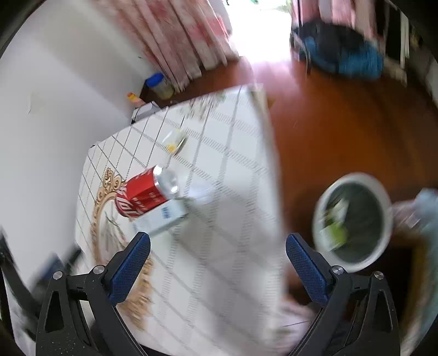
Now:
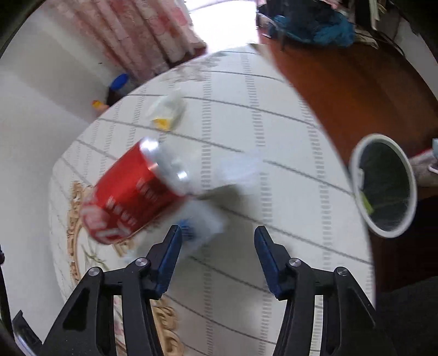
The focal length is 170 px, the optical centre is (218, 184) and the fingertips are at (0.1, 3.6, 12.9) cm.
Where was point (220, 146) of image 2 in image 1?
[199, 173]
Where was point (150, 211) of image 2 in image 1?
[154, 205]
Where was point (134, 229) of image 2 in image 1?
[144, 212]
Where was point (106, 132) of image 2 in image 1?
[135, 139]
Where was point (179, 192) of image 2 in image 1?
[169, 198]
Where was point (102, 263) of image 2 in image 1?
[117, 225]
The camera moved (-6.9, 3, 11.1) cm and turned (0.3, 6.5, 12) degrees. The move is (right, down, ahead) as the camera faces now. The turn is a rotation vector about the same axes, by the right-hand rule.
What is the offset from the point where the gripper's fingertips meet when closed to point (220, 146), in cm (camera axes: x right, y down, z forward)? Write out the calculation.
In image 1: (199, 173)
Lens distortion: small
Corrected for the turn = (199, 173) rotated by (-0.3, -6.5, -12) degrees = (177, 180)
Disparity in x = 177 − 220 = -43 px
Pixels from centre = 177 − 218 = -41 px
Depth = (focal length × move right − pixels from centre × move ahead) / disparity = (170 × (-6.9) − (-41) × 11.1) / (-43) = (-1173 − (-455.1)) / (-43) = -717.9 / (-43) = 16.7 cm
Right of the camera = (x − centre x) × depth / focal length = (220 − 218) × 16.7 / 170 = 0.2 cm
Down from the camera = (y − centre y) × depth / focal length = (146 − 184) × 16.7 / 170 = -3.7 cm
Offset = (right, down, depth) − fingertips = (0.2, -3.7, 16.7) − (0.1, 3.6, 12.9) = (0.1, -7.3, 3.8) cm
Between the fingers? no
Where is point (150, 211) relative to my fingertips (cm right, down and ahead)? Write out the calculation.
In image 1: (154, 205)
Lens distortion: too large to triangulate
Depth by eye ≈ 11.4 cm
Right of the camera ≈ -4.9 cm
Down from the camera ≈ 1.9 cm
Offset = (right, down, depth) − fingertips = (-4.9, 1.9, 11.4) − (0.1, 3.6, 12.9) = (-5.0, -1.7, -1.5) cm
Between the fingers? no
